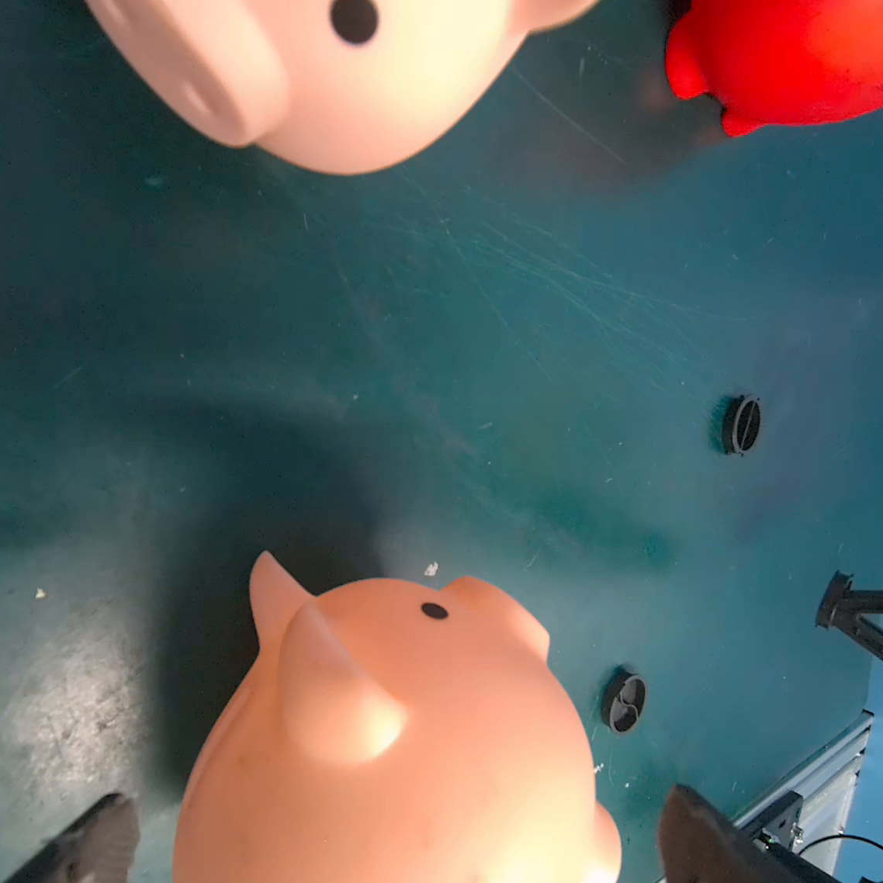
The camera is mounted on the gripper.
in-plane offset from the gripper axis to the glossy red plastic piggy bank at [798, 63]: right by 14.4 centimeters / up by 13.0 centimeters
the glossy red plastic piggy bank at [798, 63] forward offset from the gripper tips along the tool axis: 16.7 centimeters
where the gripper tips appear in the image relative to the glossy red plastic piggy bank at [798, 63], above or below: below
